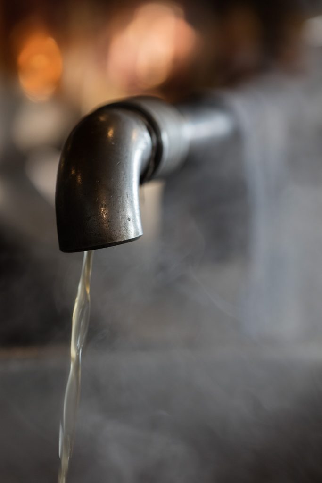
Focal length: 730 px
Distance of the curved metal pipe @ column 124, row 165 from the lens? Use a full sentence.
In this image, the depth of the curved metal pipe @ column 124, row 165 is roughly 36.0cm.

